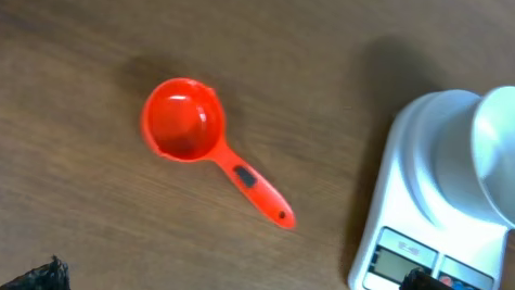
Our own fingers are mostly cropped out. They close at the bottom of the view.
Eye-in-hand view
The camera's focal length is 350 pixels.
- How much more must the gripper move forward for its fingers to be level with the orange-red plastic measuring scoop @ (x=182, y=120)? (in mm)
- 182 millimetres
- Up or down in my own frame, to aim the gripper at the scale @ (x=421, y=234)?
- down
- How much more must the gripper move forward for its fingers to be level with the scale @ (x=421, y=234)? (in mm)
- 180 millimetres
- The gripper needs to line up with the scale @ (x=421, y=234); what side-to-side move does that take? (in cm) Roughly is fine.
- right by 16 centimetres
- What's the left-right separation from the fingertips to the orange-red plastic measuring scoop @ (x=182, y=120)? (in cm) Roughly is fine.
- left by 4 centimetres
